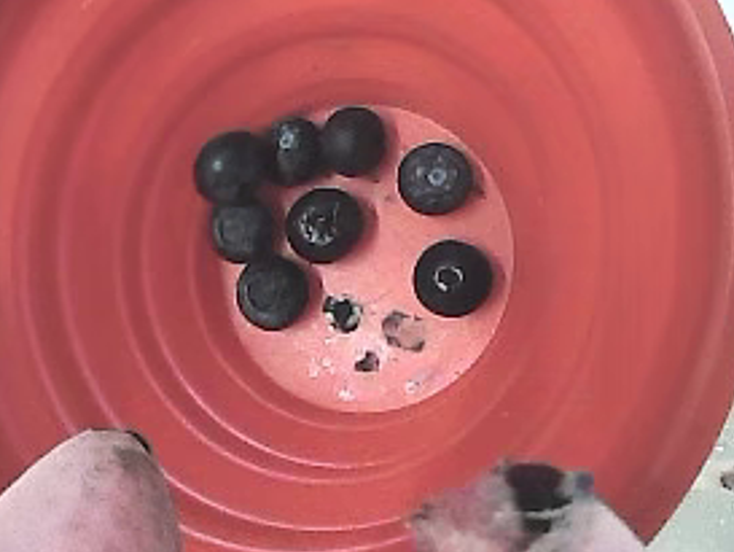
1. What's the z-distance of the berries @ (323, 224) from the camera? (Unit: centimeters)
Approximately 21 cm.
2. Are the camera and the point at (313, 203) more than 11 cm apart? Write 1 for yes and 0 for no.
1
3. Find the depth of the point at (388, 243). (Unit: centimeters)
Approximately 21 cm.
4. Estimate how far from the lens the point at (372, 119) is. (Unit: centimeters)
Around 21 cm.
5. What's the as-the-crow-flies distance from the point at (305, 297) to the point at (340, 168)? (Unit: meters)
It comes to 0.03 m.
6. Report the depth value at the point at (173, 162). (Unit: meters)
Its depth is about 0.21 m.
